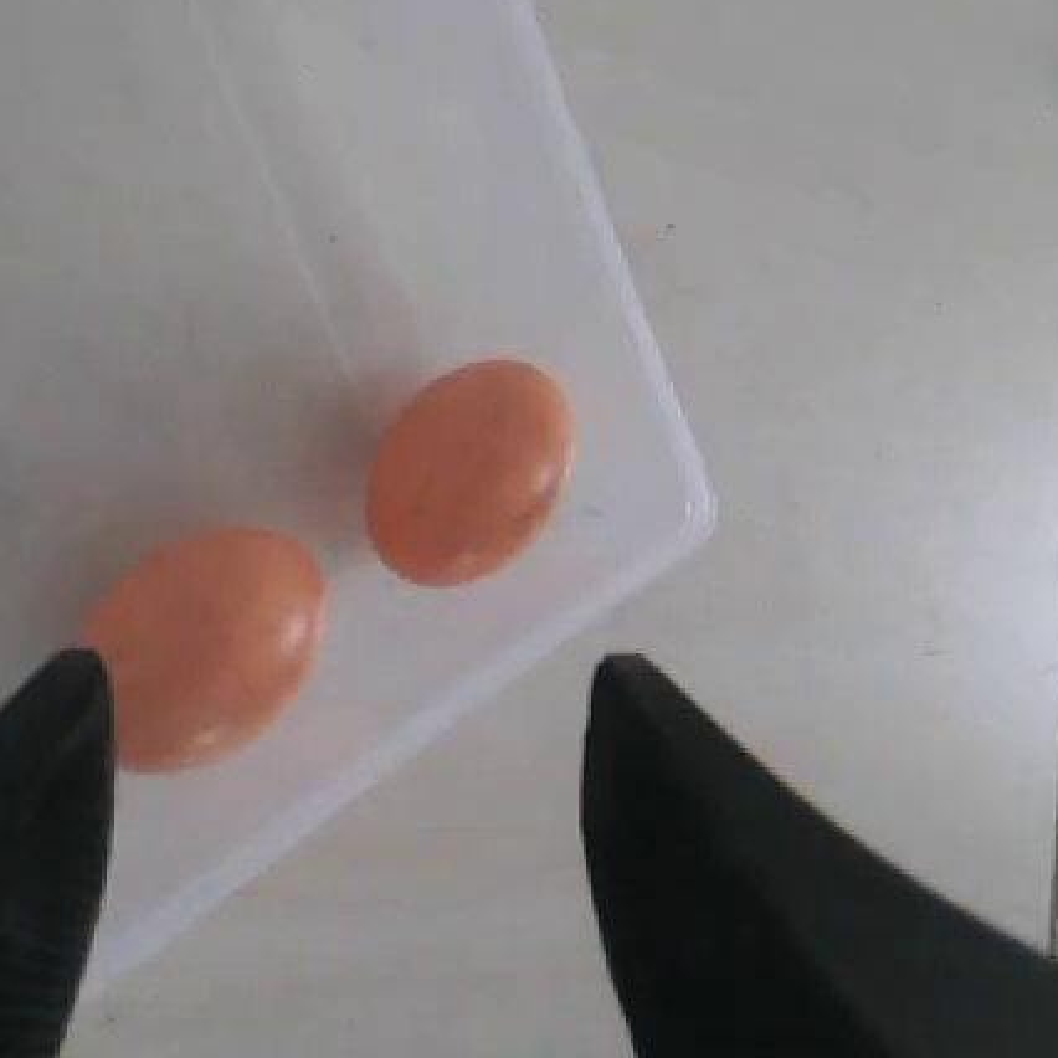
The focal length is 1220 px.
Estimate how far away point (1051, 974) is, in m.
0.068
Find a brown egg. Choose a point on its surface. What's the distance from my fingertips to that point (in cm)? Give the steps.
Where the fingertips would meet: pixel (368, 735), depth ~ 12.0 cm
Brown egg: pixel (204, 634), depth ~ 24.3 cm
Forward = object depth - fingertip depth = 24.3 - 12.0 = 12.3 cm
Right of the fingertips ~ -3.3 cm
Down from the fingertips ~ 1.3 cm
Straight-line distance = sqrt(forward**2 + right**2 + down**2) = sqrt(12.3**2 + (-3.3)**2 + 1.3**2) = 12.8 cm
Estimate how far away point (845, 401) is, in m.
0.381
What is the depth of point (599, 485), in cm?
34.0
